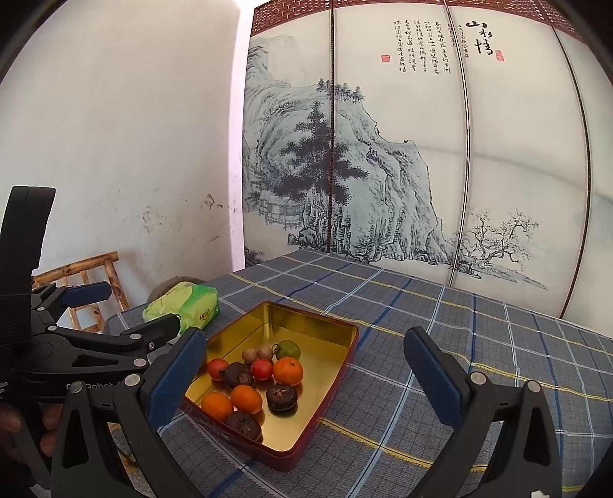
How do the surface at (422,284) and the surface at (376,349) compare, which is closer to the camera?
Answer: Pretty sure it's the surface at (376,349).
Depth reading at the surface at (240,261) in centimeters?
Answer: 127.0 centimeters or so.
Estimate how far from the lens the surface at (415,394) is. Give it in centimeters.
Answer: Maybe 26.3 centimeters.
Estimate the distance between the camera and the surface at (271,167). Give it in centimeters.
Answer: Roughly 98.7 centimeters from the viewpoint.
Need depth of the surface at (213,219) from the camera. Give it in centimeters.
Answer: That's 113.0 centimeters.
